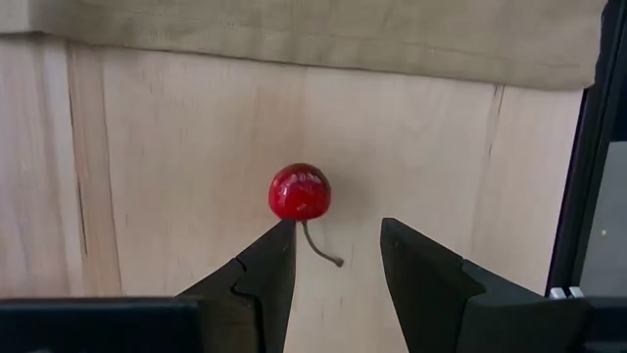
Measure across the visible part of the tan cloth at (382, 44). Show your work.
Actual size: about 21.5 cm
Opposite edges: (107, 44), (598, 44)
Size in pixels = 598 - 107 = 491 px
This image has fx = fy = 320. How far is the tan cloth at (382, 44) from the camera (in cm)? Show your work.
Distance = focal length * actual size / size in pixels = 320 * 21.5 / 491 = 14.0 cm
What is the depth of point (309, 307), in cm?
14.9
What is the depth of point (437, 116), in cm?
14.4
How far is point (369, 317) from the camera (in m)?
0.157
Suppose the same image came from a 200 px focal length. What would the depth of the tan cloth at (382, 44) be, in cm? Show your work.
Distance = focal length * actual size / size in pixels = 200 * 21.5 / 491 = 8.8 cm
